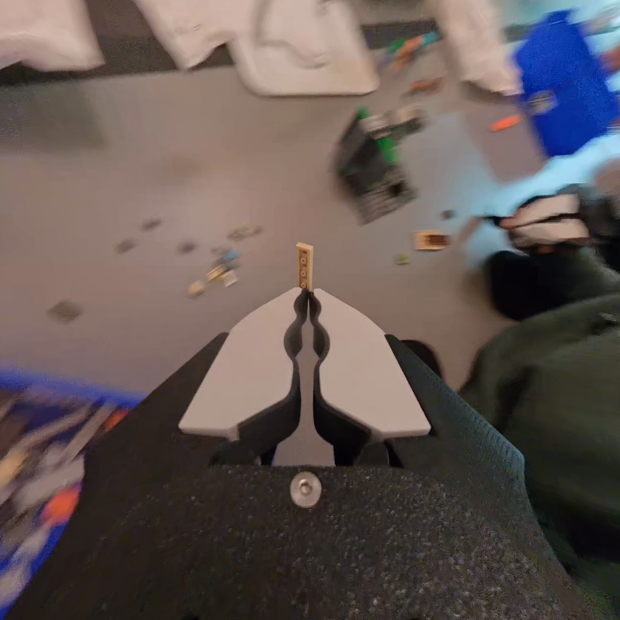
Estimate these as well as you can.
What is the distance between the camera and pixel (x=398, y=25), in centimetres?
49.3 centimetres
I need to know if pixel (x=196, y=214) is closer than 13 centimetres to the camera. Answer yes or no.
no
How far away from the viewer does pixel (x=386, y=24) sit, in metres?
0.480 metres
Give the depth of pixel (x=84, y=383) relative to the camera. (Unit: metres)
0.234 metres
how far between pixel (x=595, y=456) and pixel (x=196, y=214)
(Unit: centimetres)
48.7 centimetres
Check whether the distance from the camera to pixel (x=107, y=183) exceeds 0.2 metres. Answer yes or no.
yes
